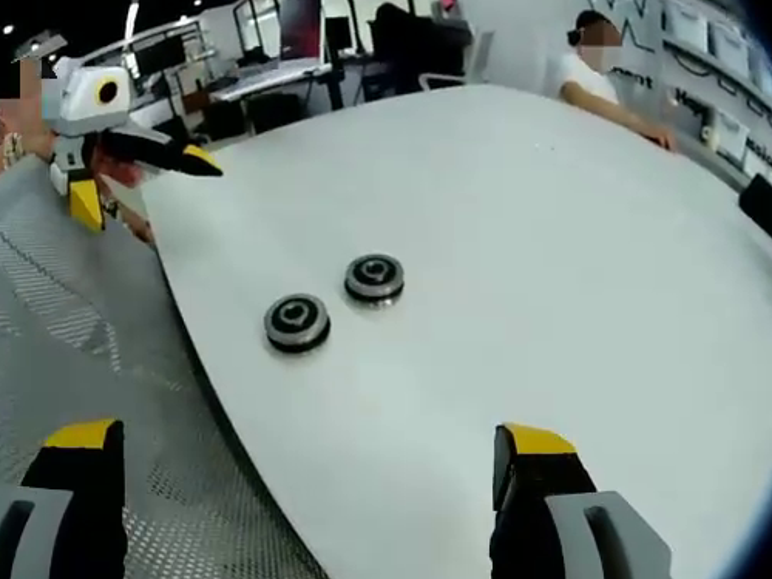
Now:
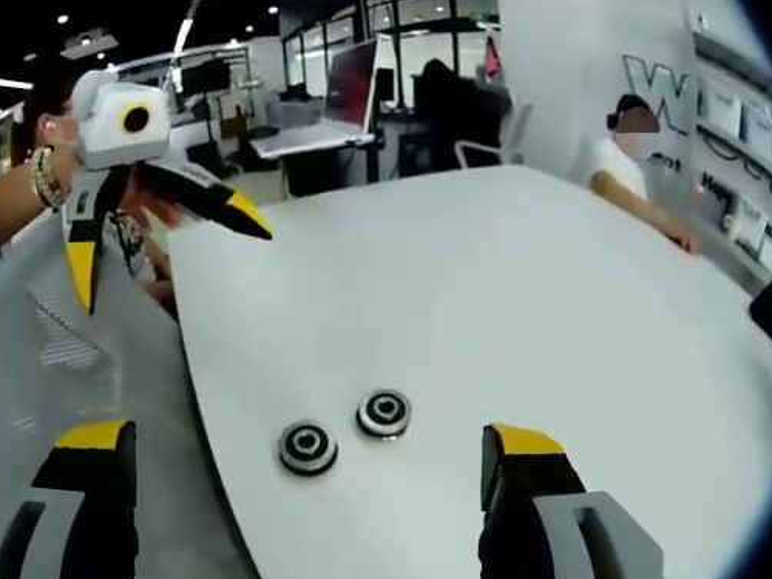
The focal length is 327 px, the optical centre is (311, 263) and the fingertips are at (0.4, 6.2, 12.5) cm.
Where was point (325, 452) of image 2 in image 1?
[315, 322]
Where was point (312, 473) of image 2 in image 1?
[303, 347]
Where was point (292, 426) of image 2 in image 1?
[278, 302]
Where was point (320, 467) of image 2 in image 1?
[311, 339]
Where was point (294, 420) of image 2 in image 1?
[279, 297]
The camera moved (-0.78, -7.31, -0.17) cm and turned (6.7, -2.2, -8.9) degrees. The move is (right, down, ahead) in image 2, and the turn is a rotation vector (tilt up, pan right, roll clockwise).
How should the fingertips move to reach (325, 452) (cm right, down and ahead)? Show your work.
Same point in image 1: (315, 322)
Lens distortion: too large to triangulate
Depth by eye ~ 20.2 cm
Right of the camera ~ 1.0 cm
Down from the camera ~ 13.2 cm
Offset = (right, down, depth) - fingertips = (1.0, 13.2, 20.2) - (0.4, 6.2, 12.5) = (0.6, 7.0, 7.7) cm
Between the fingers? no
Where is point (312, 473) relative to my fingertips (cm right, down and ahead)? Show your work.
Same point in image 1: (303, 347)
Lens distortion: too large to triangulate
Depth by eye ~ 19.7 cm
Right of the camera ~ 0.1 cm
Down from the camera ~ 14.8 cm
Offset = (right, down, depth) - fingertips = (0.1, 14.8, 19.7) - (0.4, 6.2, 12.5) = (-0.3, 8.6, 7.2) cm
Between the fingers? no
